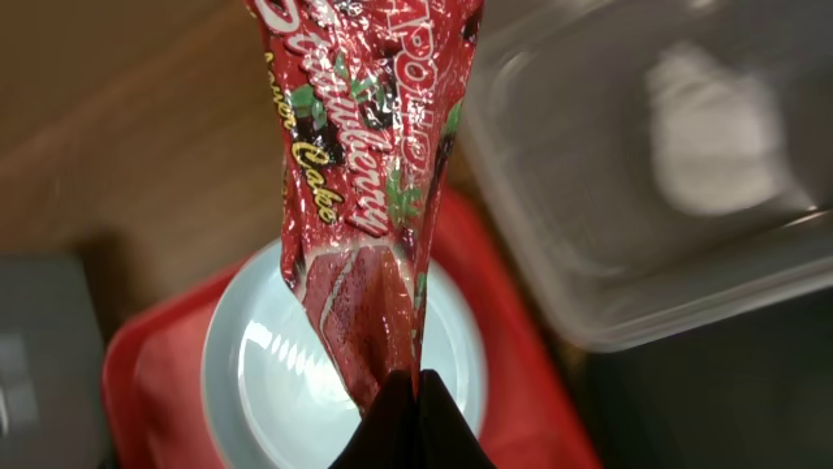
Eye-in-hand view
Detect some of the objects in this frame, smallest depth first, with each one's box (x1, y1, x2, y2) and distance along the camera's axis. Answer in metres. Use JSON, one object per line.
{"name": "white object", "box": [648, 43, 787, 216], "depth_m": 0.237}
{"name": "white plate", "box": [202, 242, 487, 469], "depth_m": 0.283}
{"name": "red tray", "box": [103, 190, 600, 469], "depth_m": 0.312}

